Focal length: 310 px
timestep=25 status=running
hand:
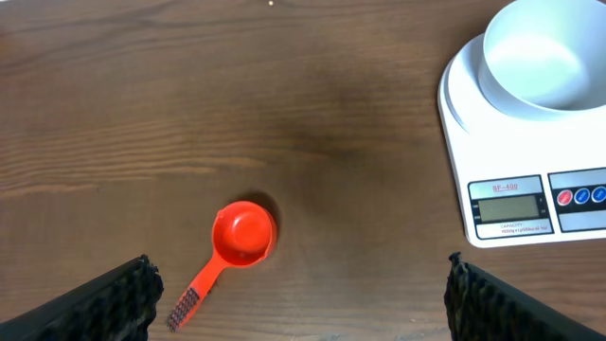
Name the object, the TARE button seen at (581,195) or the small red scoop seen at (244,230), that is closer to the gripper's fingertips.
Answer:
small red scoop
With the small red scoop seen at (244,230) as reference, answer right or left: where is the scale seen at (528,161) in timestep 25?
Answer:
right
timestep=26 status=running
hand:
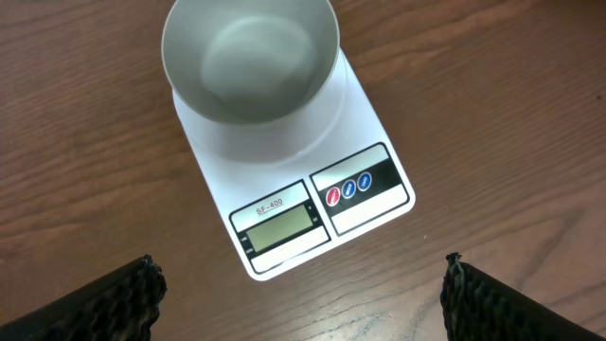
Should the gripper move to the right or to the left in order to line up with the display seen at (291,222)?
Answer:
left
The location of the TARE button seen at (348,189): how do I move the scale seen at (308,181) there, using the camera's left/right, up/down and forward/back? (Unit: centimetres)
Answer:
right 3.3, down 0.7, forward 0.1
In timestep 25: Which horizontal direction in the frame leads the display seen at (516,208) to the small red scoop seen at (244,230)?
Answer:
left
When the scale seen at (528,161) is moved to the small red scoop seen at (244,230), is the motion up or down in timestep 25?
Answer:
down
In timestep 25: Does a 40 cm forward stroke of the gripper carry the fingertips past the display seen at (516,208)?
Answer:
Yes
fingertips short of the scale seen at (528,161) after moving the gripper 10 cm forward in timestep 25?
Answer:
Yes
